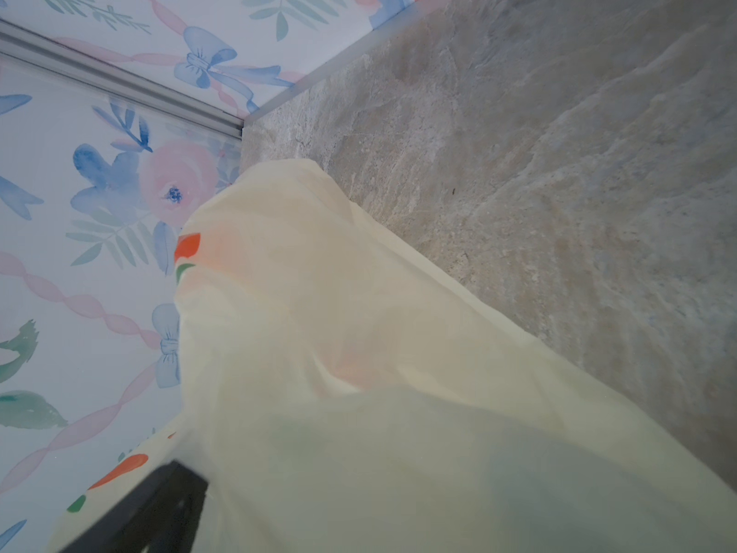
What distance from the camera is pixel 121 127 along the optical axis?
1.536 feet

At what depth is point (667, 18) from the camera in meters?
0.167

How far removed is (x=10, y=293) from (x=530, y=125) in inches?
24.73

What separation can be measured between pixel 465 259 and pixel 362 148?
159mm

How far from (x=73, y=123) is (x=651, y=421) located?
69.2cm

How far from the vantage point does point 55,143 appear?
0.415 metres

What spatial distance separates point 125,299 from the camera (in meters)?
0.484

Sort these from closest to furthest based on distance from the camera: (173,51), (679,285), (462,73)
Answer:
1. (679,285)
2. (462,73)
3. (173,51)

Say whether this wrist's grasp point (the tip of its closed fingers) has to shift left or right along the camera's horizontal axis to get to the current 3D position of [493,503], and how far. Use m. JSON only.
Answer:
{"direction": "right", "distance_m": 0.070}

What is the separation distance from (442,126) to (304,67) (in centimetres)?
25.7

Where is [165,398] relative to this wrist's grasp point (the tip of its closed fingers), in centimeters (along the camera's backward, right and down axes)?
(-43.9, -35.8, 15.5)

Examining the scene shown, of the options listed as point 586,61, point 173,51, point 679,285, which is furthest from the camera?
point 173,51

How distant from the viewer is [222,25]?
1.140 ft

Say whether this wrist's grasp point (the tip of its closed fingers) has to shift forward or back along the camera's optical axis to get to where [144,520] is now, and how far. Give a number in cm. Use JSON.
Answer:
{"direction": "back", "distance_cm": 3.2}

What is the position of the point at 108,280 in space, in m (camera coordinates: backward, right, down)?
(-0.466, -0.414, 0.006)

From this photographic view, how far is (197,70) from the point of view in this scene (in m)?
0.434

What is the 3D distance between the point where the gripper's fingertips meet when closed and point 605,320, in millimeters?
162

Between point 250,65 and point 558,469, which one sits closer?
point 558,469

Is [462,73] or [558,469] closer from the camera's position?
[558,469]

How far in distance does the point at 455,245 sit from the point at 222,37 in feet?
1.220

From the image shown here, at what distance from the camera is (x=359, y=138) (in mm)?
321

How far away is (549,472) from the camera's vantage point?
167mm

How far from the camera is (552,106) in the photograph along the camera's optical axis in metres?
0.201

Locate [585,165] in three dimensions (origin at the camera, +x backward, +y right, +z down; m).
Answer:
(-0.188, 0.125, -0.060)

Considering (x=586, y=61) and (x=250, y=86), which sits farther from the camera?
(x=250, y=86)

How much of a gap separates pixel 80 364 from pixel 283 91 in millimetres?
495

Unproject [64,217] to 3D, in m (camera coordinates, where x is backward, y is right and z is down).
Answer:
(-0.426, -0.447, -0.081)
